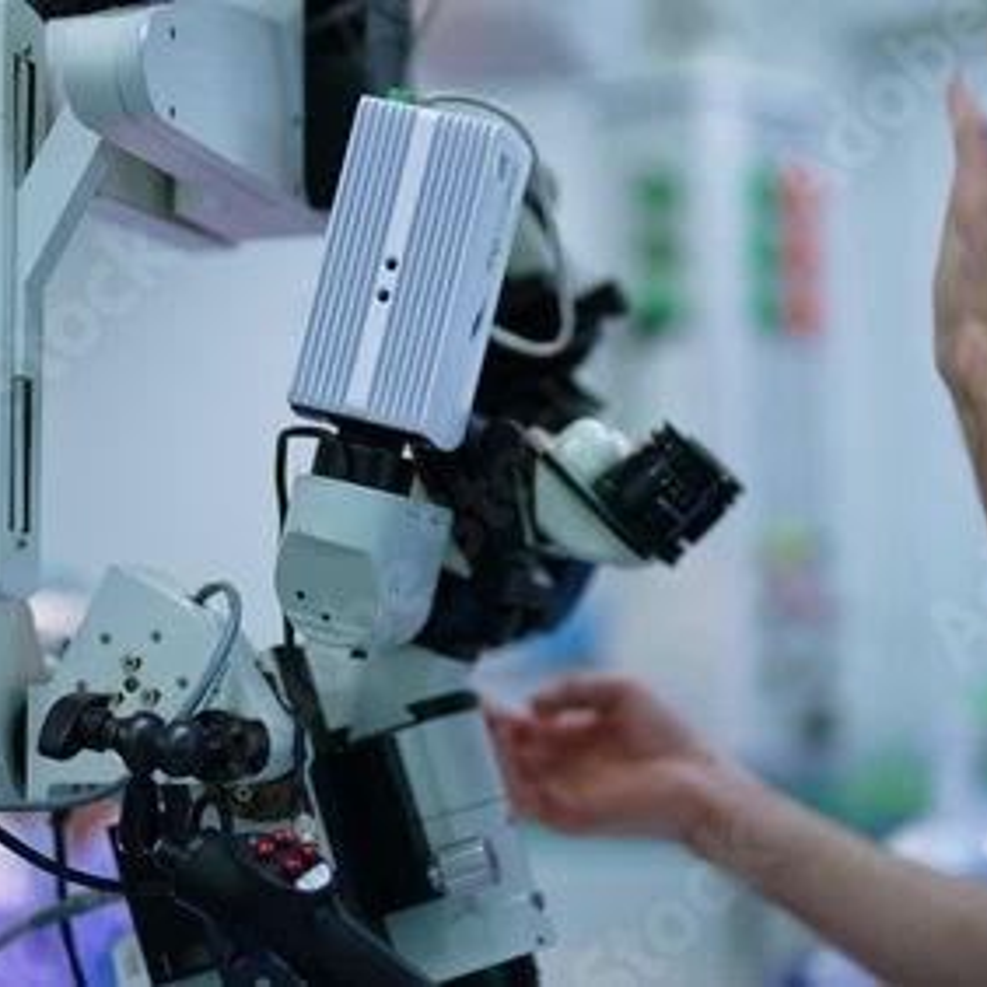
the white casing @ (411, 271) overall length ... 12 centimeters.
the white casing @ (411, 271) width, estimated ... 7 centimeters.
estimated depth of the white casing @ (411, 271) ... 106 centimeters.
